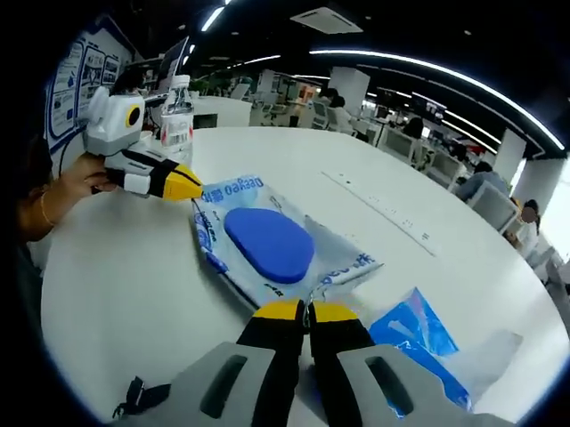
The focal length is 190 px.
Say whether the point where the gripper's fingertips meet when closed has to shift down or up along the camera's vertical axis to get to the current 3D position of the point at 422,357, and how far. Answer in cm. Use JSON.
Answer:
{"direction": "down", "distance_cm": 2.7}

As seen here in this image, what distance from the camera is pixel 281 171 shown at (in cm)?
37.7

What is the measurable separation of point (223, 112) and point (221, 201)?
78.31 inches

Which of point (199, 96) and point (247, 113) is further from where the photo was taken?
point (199, 96)

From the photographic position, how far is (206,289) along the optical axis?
144 mm

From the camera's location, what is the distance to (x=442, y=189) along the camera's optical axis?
655 millimetres

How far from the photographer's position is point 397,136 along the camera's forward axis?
7.488 feet

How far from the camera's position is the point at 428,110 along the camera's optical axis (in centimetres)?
302.6

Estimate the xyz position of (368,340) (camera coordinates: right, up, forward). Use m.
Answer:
(0.027, -0.052, 0.064)

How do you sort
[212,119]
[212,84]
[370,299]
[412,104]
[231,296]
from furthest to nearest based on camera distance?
[212,84] → [412,104] → [212,119] → [370,299] → [231,296]

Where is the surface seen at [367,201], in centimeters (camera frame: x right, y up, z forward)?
(12.3, 3.0, 35.1)

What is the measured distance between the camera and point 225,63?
3778 mm

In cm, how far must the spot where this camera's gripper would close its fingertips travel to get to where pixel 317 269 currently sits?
3.4

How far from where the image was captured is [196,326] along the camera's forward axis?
0.374 ft

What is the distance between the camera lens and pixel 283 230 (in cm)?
20.0

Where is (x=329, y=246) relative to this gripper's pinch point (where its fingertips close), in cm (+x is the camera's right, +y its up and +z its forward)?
(1.5, 2.6, 5.5)

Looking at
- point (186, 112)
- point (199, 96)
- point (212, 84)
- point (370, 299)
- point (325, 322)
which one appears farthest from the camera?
point (212, 84)

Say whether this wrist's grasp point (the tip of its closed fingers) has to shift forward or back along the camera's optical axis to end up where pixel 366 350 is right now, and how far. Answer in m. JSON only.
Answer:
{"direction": "back", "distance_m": 0.073}

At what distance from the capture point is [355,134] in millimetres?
3047

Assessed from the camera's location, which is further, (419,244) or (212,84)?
(212,84)

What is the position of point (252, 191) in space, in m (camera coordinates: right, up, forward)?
(-0.068, 0.033, 0.244)

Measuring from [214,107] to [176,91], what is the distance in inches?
73.16

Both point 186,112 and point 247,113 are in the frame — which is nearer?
point 186,112

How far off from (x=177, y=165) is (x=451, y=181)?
315.9 cm

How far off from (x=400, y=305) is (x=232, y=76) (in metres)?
6.13

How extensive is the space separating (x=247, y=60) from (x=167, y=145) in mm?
5988

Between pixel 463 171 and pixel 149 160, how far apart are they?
334.9cm
